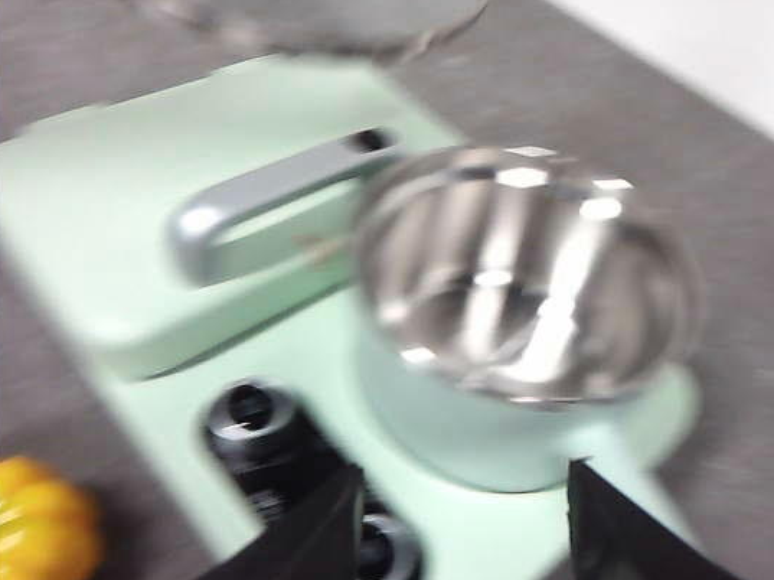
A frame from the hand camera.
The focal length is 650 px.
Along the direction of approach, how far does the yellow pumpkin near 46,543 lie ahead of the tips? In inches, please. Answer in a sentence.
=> In the pointing direction, the distance still to close between the jaws and the yellow pumpkin near 46,543 is 4.7 inches.
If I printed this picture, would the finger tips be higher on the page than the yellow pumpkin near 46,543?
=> Yes.
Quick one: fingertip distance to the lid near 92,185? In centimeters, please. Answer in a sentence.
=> The Euclidean distance from the gripper fingertips to the lid near 92,185 is 31.2 centimeters.
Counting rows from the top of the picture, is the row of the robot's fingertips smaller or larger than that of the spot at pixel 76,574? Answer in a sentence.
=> The row number is smaller for the robot's fingertips.
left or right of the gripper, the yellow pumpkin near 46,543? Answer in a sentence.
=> Horizontally, the yellow pumpkin near 46,543 is offset from the gripper to the left.
